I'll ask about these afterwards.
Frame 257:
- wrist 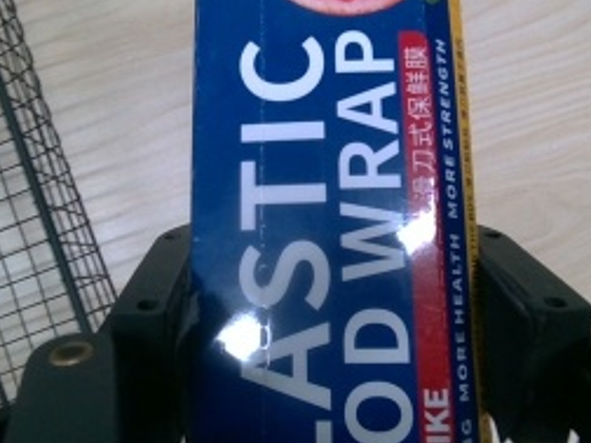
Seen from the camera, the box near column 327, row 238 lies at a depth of 3 inches.
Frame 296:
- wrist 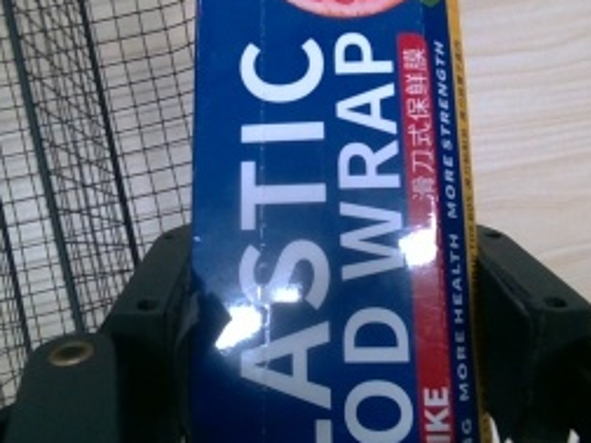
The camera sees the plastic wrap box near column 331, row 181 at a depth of 3 inches.
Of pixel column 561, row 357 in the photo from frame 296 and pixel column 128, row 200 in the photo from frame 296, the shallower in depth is pixel column 561, row 357 in the photo from frame 296.
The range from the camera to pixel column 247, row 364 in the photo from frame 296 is 3 inches.
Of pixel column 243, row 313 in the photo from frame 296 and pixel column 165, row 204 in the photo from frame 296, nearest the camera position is pixel column 243, row 313 in the photo from frame 296.
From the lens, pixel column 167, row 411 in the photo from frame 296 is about 3 inches away.
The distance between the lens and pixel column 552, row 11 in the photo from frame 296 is 14 inches.
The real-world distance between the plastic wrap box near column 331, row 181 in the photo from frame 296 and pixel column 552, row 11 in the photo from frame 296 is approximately 14 inches.
